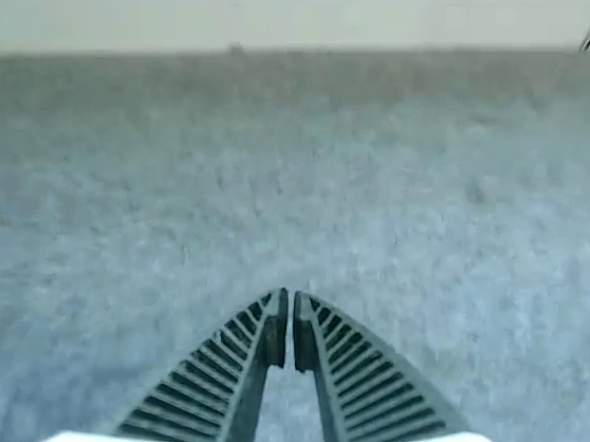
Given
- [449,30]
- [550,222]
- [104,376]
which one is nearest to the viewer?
[104,376]

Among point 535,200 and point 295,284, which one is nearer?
point 295,284

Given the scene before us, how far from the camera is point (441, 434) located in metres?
0.08

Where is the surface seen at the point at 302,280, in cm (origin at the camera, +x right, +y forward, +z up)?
(0.5, 29.6, -3.7)

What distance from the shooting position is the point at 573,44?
19.90 inches

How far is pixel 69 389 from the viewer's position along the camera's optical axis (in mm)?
251

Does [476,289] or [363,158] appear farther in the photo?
[363,158]

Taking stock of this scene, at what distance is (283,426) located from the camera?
9.41 inches

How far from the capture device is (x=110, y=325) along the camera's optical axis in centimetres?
27.5

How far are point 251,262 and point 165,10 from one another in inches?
10.98

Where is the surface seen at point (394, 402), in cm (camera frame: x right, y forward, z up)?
(1.8, 8.7, -3.3)

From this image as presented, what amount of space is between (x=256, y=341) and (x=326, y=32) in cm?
42.9

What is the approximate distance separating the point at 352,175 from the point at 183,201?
126 millimetres

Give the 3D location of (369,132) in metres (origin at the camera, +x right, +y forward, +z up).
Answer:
(0.063, 0.395, 0.074)

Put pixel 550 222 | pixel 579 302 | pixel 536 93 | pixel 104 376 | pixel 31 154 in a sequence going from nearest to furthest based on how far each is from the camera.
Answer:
pixel 104 376, pixel 579 302, pixel 550 222, pixel 31 154, pixel 536 93

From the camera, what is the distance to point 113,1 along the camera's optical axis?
1.434 ft

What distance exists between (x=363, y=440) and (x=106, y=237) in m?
0.27

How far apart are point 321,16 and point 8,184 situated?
1.013ft

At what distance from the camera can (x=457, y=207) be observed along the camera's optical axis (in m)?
0.34

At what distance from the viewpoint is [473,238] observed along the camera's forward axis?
1.055 feet

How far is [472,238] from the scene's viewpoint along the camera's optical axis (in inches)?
12.66

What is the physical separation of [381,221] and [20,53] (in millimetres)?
379

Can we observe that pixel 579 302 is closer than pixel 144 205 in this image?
Yes
